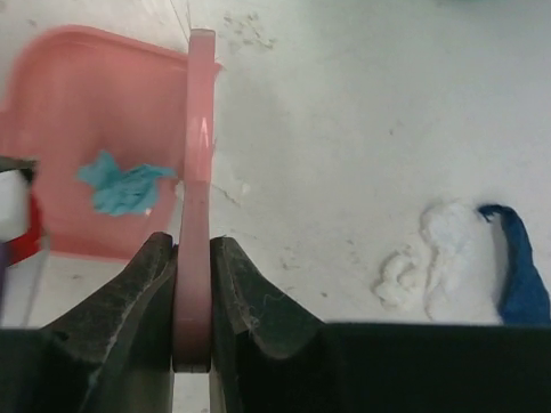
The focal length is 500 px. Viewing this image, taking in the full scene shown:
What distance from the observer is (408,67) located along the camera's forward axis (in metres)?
0.361

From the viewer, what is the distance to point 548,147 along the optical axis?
413 mm

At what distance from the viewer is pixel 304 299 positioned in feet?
1.277

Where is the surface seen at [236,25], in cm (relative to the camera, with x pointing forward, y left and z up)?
(31.8, 2.6, 11.8)

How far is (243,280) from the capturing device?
0.102m

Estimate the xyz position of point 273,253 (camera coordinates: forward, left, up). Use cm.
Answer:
(37.1, 0.3, -3.5)

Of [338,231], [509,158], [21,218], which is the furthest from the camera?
[509,158]

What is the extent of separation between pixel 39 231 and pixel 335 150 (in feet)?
0.845

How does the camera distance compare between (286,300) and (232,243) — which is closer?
(286,300)

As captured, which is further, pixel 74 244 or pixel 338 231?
pixel 338 231

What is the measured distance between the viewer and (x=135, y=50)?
30.3 cm

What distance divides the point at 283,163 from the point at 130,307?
0.904 ft

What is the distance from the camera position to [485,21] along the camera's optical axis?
1.209 ft

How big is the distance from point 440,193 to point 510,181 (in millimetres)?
59

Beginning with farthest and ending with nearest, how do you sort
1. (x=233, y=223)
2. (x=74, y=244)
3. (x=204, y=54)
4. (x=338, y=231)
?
(x=338, y=231), (x=233, y=223), (x=74, y=244), (x=204, y=54)

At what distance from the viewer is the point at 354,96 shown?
35.5 cm

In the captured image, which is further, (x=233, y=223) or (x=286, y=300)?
(x=233, y=223)

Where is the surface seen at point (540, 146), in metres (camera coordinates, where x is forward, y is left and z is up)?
(0.411, -0.201, 0.047)

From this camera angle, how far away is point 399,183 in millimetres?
385

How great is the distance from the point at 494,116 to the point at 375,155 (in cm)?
9.7

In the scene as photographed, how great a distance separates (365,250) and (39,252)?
290mm

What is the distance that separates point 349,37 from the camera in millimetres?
343

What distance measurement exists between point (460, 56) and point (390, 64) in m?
0.054
